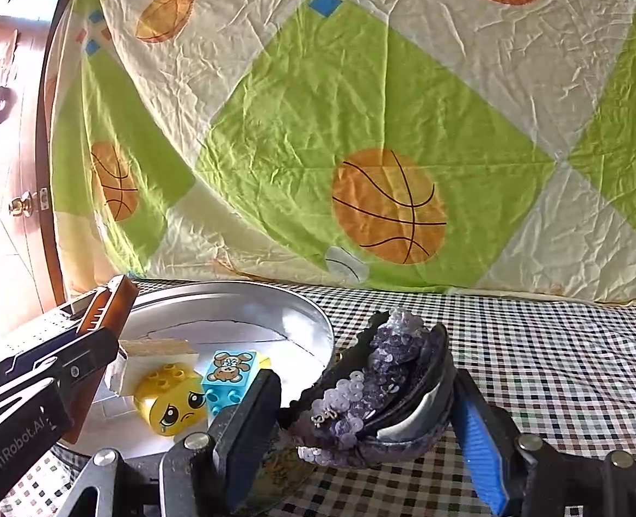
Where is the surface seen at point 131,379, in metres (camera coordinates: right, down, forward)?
(-0.146, 0.087, 0.216)

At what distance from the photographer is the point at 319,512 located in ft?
0.511

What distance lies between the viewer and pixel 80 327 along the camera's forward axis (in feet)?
0.514

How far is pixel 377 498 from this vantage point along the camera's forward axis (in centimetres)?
16.3

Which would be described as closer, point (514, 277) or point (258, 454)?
point (258, 454)

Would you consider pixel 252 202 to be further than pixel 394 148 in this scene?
Yes

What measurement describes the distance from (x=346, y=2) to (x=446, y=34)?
0.149 metres

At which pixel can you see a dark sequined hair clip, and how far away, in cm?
[374,393], 10.2 cm

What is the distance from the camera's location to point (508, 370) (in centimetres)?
27.5

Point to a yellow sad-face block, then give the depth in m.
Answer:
(174, 406), 0.216 m

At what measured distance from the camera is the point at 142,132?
0.531 metres

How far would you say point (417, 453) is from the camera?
89mm

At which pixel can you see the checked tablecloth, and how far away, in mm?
[575,376], 241 mm

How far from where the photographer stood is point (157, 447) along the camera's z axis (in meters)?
0.201

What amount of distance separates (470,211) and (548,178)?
0.408 feet

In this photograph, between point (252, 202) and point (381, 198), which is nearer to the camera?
point (381, 198)

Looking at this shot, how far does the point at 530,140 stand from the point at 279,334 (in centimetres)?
40.2

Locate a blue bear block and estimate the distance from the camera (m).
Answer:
(230, 376), 0.205 m

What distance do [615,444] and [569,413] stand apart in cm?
5.5

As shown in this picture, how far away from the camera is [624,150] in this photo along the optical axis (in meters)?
0.310

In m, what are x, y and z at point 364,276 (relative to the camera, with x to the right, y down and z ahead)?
(0.070, 0.027, 0.501)
